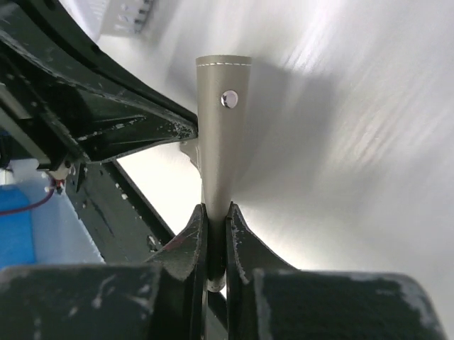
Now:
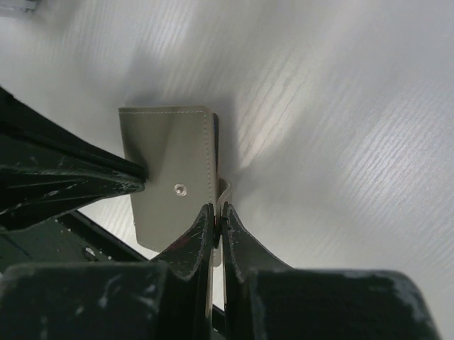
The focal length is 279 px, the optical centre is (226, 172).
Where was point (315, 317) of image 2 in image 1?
on the gripper
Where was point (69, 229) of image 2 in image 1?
[140, 217]
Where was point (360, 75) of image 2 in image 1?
[434, 73]
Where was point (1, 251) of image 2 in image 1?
[97, 226]
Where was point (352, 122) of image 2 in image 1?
[419, 133]
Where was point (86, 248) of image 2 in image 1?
[149, 237]
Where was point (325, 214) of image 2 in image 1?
[376, 247]
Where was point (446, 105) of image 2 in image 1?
out of view
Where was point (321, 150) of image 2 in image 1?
[376, 166]
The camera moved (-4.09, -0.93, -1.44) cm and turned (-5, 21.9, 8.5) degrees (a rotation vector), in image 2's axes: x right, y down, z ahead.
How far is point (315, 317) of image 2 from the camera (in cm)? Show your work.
Same point in image 1: it moves with the camera, so can't triangulate
Depth ≈ 3.0 cm
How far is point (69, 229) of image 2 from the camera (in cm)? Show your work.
Same point in image 1: (140, 217)
Lens distortion: small
Corrected for the turn = (140, 217) rotated by (5, -21.9, -8.5) degrees = (11, 223)
Shift in x = 11 − 69 = -58 px
Pixels from centre = 11 − 226 = -215 px
Depth = (focal length × move right − pixels from centre × move ahead) / shift = (279 × (-4.09) − (-215) × (-1.44)) / (-58) = (-1141.11 − 309.6) / (-58) = -1450.71 / (-58) = 25.0 cm
